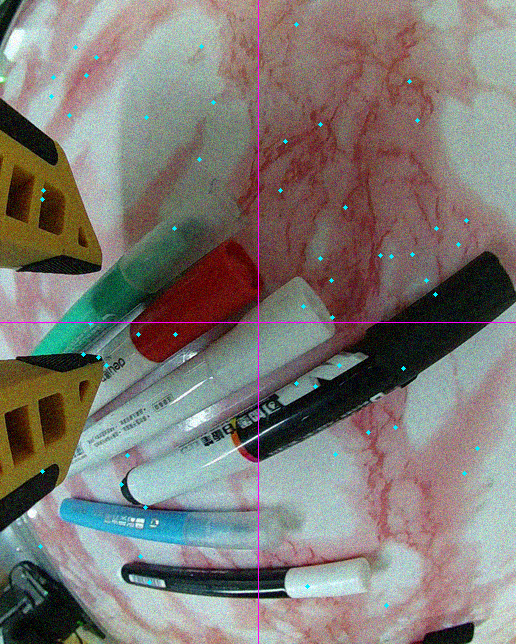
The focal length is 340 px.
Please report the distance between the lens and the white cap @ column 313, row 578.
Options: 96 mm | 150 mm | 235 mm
96 mm
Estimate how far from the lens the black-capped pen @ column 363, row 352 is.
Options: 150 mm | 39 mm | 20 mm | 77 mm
77 mm
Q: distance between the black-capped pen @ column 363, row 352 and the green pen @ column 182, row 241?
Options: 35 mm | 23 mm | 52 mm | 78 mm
52 mm
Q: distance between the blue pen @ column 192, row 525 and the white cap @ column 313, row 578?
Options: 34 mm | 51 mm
51 mm
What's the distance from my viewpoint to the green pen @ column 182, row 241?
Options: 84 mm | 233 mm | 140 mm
84 mm
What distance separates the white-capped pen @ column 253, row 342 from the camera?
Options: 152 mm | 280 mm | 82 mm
82 mm
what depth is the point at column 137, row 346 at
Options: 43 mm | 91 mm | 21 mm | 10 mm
91 mm
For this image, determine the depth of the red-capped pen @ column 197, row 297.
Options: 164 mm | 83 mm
83 mm
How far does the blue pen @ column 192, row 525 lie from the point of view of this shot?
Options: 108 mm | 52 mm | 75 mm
108 mm
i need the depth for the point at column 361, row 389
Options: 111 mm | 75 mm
75 mm
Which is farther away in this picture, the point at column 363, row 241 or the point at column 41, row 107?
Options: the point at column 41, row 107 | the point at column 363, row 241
the point at column 41, row 107
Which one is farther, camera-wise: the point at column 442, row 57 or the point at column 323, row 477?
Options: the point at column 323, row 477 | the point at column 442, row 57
the point at column 323, row 477
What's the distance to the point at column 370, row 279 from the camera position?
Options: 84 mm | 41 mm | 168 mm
84 mm
